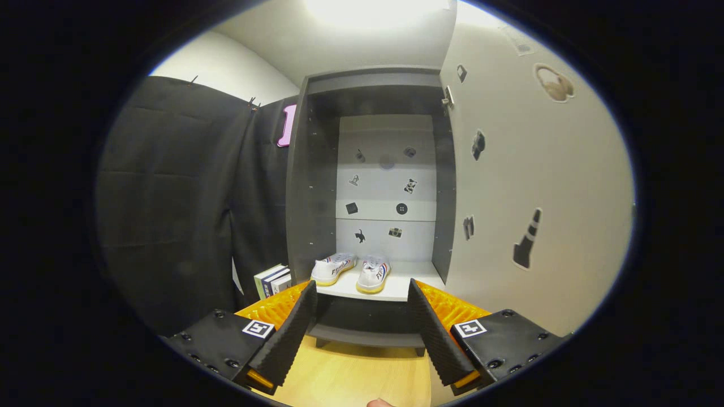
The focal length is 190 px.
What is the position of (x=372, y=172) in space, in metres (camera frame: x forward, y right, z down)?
(0.627, 0.019, -0.151)

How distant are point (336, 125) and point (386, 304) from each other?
0.76 metres

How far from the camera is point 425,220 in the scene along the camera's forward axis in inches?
23.49

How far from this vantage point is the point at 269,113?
2.887ft

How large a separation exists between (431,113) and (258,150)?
0.89 metres

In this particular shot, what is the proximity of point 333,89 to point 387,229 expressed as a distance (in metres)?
0.52

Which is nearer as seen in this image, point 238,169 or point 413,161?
point 413,161

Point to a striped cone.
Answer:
(527, 239)

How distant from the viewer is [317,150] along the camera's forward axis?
468 mm

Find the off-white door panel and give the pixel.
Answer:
(531,186)

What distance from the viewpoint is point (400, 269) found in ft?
1.74

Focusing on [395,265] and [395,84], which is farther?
[395,265]

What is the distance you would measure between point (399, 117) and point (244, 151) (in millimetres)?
893

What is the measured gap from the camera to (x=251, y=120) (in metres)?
0.91

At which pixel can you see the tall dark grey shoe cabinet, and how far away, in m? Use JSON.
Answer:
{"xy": [300, 186], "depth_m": 0.390}

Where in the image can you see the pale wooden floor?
(351, 376)

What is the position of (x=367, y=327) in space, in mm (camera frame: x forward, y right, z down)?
(436, 3, 384)

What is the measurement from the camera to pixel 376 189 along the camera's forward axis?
624 mm

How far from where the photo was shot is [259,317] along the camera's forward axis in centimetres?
7.6

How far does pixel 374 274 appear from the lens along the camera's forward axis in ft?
1.34

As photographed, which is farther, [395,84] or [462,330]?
[395,84]
